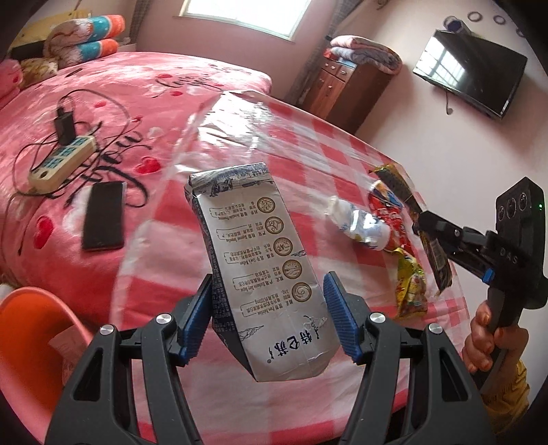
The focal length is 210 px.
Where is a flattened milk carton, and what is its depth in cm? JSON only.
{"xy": [260, 264], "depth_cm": 11.0}
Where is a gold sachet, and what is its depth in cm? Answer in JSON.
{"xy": [397, 185], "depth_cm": 16.3}
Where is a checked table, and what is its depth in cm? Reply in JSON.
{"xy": [260, 137], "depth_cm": 32.7}
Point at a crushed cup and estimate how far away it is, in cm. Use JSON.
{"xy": [360, 226], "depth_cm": 25.1}
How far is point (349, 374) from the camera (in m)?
0.145
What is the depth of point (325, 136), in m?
0.447
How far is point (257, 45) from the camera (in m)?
1.798
